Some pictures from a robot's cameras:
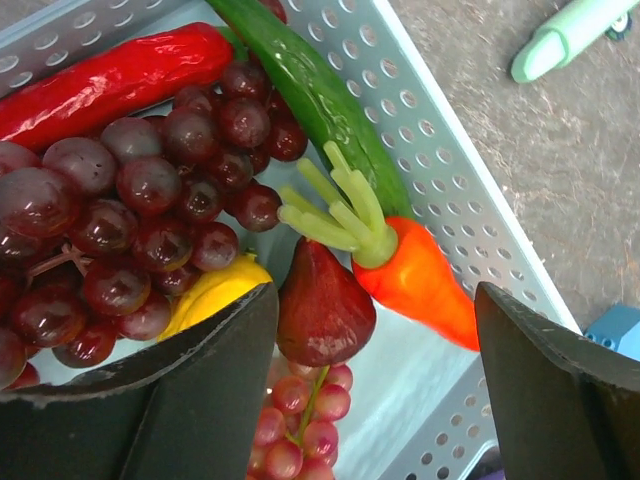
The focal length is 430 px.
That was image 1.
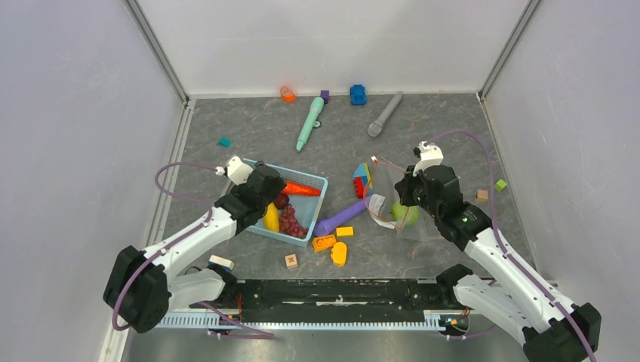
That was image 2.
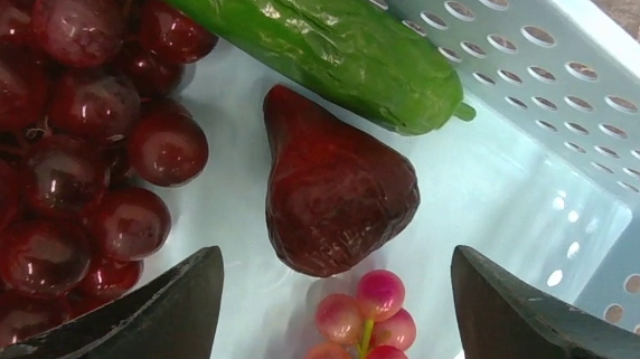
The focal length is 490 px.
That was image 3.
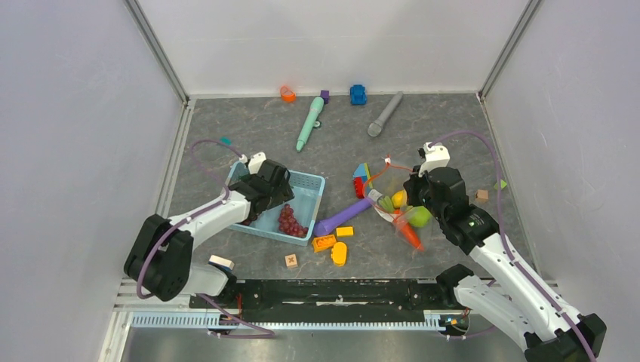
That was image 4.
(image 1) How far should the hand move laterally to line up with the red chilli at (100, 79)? 10.3 centimetres to the left
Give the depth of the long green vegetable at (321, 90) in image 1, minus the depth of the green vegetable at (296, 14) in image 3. 5.6 centimetres
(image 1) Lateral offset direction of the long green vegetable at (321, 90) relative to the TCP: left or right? left
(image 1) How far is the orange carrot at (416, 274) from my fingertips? around 5.0 centimetres
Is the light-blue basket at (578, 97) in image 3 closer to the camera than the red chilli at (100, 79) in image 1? yes
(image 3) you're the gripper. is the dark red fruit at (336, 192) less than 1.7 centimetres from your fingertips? no
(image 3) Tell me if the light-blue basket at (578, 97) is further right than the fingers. yes
